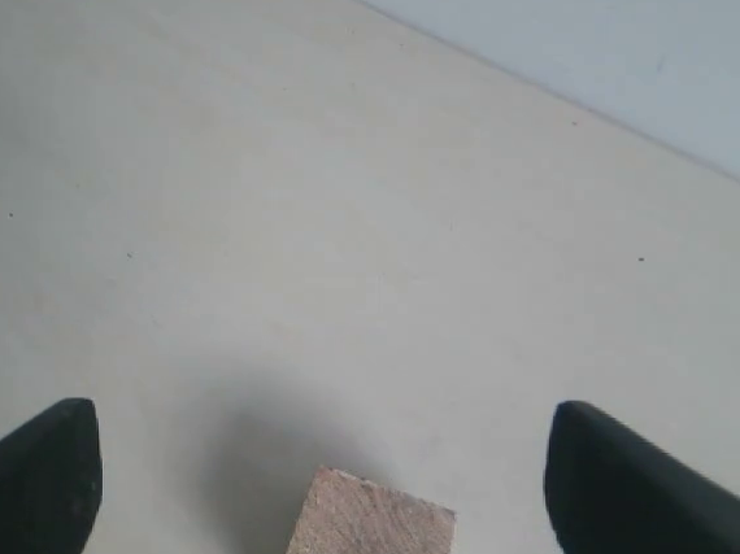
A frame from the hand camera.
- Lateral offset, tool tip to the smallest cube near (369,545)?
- Should be 1.4 cm right.
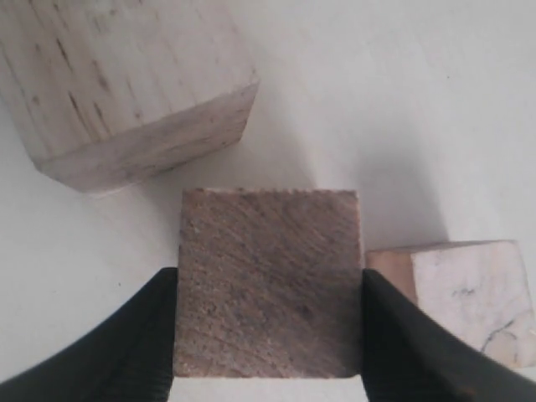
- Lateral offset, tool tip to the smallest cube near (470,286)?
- Should be 6.3 cm right.
